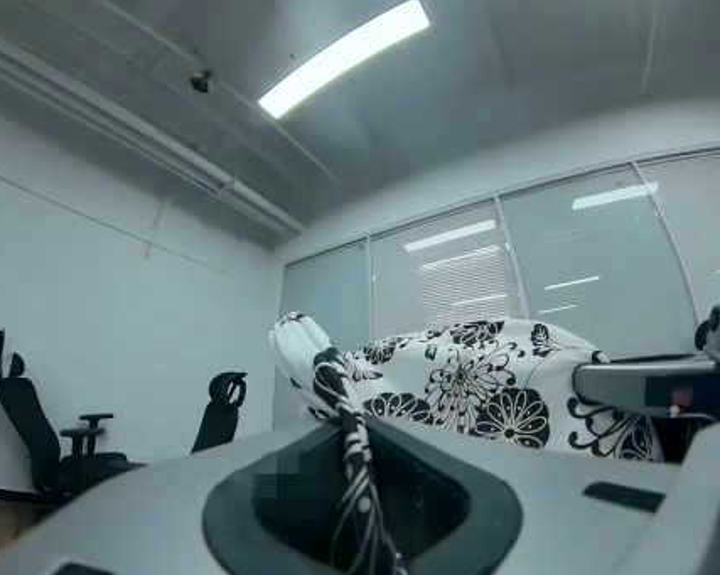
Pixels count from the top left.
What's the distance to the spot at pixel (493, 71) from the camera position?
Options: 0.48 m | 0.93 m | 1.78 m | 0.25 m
1.78 m
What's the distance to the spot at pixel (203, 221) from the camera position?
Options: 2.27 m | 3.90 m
2.27 m
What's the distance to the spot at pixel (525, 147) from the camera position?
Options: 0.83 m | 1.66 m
1.66 m
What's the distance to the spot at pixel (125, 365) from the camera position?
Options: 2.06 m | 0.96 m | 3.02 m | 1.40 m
1.40 m
